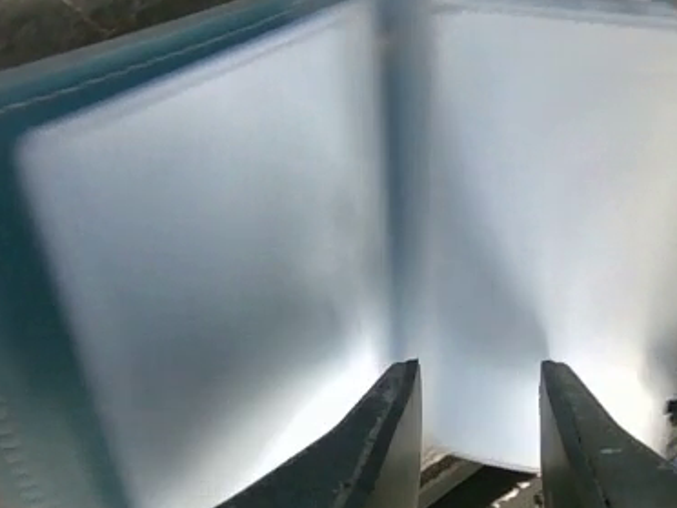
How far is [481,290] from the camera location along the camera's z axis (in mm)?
152

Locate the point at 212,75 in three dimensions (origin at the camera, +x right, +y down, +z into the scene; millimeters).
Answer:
(-18, -26, 122)

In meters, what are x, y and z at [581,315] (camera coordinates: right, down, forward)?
(0.047, 0.012, 0.148)

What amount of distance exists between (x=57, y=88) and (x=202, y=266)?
34mm

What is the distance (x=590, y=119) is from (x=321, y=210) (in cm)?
5.0

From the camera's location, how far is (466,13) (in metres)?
0.131

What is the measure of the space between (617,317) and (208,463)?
0.082m

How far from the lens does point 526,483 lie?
0.244m

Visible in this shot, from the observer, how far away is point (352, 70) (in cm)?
13.6

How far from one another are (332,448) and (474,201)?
2.45 inches

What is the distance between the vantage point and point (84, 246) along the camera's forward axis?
122mm

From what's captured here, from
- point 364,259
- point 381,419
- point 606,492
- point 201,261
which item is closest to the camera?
point 606,492

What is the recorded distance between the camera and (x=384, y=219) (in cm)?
15.4

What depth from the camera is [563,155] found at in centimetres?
13.6

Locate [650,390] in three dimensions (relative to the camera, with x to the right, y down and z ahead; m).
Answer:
(0.065, 0.029, 0.156)

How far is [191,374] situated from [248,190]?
0.033 metres

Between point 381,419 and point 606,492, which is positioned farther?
point 381,419

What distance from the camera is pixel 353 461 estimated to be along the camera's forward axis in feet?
0.308

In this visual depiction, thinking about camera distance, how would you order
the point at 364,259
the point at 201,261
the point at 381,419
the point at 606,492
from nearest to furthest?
the point at 606,492 → the point at 381,419 → the point at 201,261 → the point at 364,259

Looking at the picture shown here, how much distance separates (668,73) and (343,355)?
3.23 inches

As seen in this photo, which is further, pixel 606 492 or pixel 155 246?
pixel 155 246

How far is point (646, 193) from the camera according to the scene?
137 mm

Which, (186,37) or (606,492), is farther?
(186,37)
